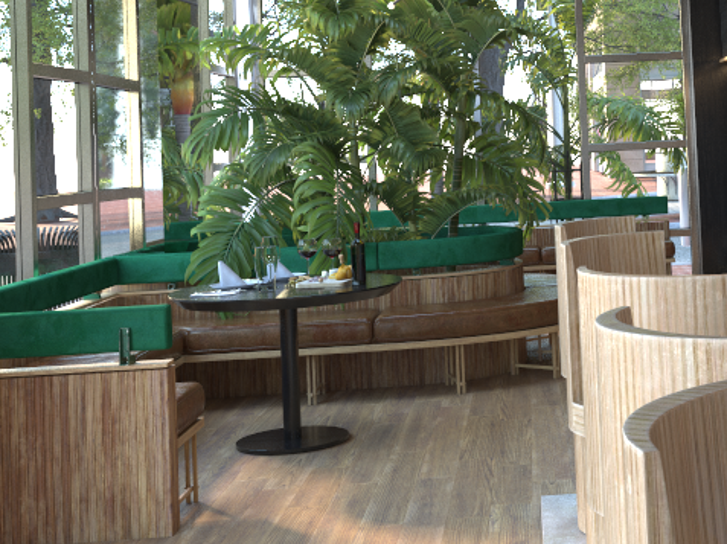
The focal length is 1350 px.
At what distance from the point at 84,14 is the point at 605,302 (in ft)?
20.2

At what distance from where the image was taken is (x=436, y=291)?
814cm

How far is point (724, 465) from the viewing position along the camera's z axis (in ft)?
4.61

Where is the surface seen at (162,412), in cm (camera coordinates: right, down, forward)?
(-72, 50, 537)

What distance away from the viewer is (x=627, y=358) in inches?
73.8

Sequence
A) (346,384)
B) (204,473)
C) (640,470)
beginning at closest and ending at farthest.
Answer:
(640,470) < (204,473) < (346,384)

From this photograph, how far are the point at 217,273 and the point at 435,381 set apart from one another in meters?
1.40

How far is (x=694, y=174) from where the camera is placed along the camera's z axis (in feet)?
39.6

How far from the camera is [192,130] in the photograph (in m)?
8.39

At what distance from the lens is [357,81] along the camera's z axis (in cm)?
870

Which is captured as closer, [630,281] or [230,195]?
[630,281]

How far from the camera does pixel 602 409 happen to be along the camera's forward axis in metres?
1.98

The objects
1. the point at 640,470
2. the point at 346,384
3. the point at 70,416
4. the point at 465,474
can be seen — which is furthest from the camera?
the point at 346,384

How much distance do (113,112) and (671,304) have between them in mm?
6223

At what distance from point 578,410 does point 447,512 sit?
196cm

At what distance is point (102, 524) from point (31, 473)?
1.06ft

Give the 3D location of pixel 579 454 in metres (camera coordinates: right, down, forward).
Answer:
(0.68, 0.58, 4.35)

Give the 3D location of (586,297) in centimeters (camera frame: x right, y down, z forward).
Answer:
(44, 6, 274)

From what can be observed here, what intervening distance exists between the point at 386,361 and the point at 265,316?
745mm

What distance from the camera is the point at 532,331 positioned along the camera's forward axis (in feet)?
25.6

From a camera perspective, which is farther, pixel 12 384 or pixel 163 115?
pixel 163 115

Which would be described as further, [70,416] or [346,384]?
[346,384]

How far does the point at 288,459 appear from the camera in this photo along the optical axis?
6.52m
